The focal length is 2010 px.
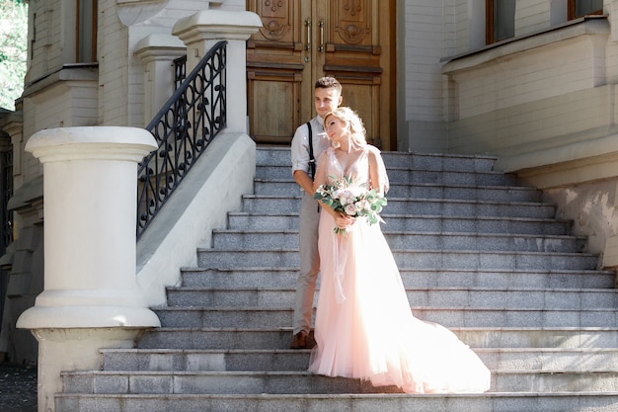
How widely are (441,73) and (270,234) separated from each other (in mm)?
5697

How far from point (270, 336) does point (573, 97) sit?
17.3ft

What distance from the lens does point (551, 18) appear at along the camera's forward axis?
19194 mm

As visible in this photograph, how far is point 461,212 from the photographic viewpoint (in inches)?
691

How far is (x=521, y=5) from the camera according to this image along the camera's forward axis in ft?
65.1

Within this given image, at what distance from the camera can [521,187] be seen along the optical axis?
60.5ft

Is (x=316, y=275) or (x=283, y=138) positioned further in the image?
(x=283, y=138)

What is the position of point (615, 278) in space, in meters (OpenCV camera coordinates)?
(2.53, 0.60, 16.58)

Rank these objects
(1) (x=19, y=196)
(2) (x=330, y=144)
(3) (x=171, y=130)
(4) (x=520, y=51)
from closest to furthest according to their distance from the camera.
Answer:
(2) (x=330, y=144) < (3) (x=171, y=130) < (4) (x=520, y=51) < (1) (x=19, y=196)

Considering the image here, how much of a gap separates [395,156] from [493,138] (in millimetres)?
1716

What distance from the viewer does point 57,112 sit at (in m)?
23.3

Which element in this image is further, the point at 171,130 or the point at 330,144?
the point at 171,130

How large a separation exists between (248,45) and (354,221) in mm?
8048

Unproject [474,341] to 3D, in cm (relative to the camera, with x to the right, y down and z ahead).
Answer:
(117, 95, 1416)

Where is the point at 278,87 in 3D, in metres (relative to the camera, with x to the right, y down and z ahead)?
(-0.32, -1.25, 21.24)

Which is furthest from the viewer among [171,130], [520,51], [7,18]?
[7,18]

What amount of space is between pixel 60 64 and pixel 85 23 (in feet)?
1.90

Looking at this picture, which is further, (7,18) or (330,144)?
(7,18)

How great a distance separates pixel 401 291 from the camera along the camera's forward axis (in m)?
13.2

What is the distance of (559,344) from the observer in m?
14.5

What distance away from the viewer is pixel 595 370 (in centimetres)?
1368

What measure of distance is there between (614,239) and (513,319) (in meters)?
2.11

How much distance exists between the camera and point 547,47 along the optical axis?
732 inches
